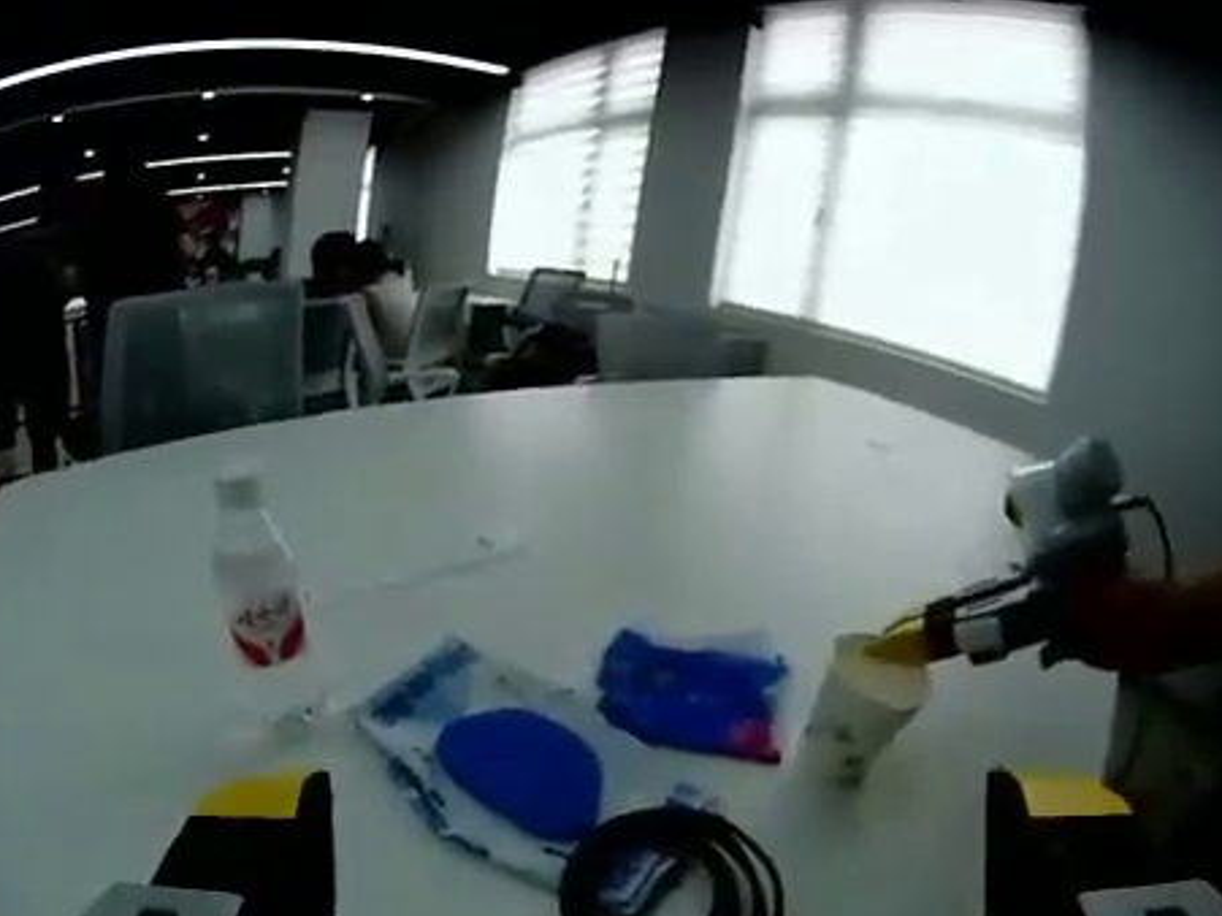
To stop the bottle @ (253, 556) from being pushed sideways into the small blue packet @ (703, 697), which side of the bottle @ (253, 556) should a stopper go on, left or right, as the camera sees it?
right

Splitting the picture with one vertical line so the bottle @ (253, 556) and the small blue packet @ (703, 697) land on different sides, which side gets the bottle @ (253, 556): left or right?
left

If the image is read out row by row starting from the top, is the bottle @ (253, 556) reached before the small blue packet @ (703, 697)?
yes

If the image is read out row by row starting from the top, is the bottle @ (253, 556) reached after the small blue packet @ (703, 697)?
no

